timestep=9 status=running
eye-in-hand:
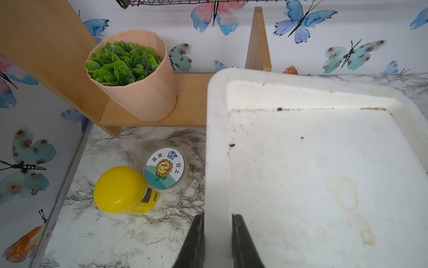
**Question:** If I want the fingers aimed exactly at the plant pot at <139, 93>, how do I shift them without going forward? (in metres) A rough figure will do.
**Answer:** Left: 0.12m, up: 0.04m

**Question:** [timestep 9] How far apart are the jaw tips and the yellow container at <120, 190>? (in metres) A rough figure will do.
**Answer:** 0.22m

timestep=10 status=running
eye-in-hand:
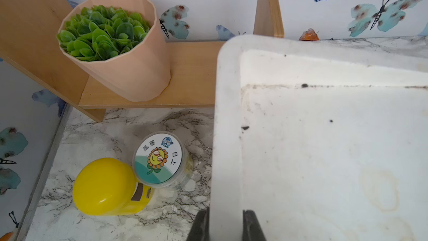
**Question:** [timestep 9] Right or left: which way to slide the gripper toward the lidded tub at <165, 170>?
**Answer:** Left

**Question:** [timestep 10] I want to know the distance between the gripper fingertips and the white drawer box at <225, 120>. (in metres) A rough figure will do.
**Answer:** 0.05m

